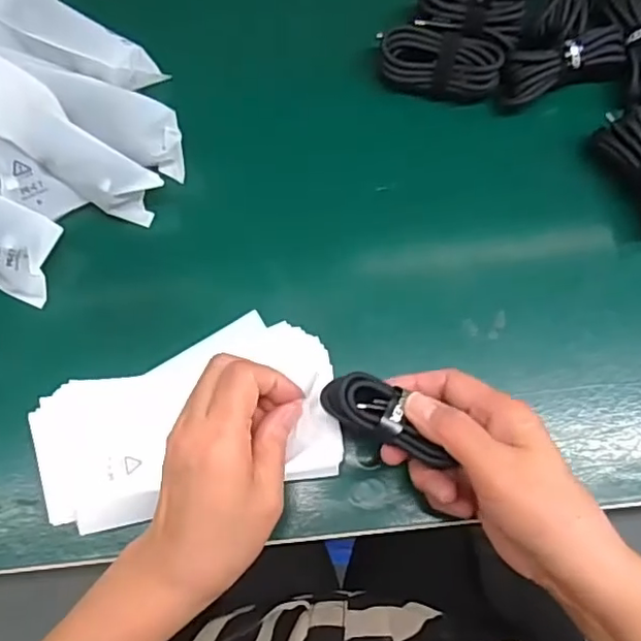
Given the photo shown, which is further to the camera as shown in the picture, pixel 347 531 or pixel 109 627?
pixel 347 531

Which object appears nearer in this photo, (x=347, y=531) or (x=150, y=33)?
(x=347, y=531)

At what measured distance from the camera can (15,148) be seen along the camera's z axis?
396 mm

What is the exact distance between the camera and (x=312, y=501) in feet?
1.197

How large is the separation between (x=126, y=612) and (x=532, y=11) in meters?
0.444

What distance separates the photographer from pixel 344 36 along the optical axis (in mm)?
470

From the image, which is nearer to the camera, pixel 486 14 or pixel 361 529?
pixel 361 529

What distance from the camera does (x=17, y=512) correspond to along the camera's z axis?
0.367 m

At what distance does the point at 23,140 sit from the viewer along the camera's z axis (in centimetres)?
39.6

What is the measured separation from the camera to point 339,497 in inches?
14.41

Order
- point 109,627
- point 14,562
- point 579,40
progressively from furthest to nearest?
point 579,40, point 14,562, point 109,627

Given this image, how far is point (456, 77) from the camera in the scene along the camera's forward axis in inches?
16.74

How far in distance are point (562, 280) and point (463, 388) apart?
0.122 m

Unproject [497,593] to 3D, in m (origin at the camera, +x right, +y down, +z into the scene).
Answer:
(0.123, 0.192, 0.423)

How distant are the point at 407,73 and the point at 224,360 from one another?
23.5cm

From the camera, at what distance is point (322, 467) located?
0.347 m

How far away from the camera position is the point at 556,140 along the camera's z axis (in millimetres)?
440

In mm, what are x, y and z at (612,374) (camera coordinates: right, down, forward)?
(178, 35, 387)

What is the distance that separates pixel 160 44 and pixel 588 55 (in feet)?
0.937

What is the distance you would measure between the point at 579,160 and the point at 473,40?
0.105 m

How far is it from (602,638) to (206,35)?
0.452m

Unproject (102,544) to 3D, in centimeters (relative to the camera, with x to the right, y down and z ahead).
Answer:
(-13.4, 13.8, 36.3)

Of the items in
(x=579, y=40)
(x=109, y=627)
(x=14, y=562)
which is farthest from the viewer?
(x=579, y=40)
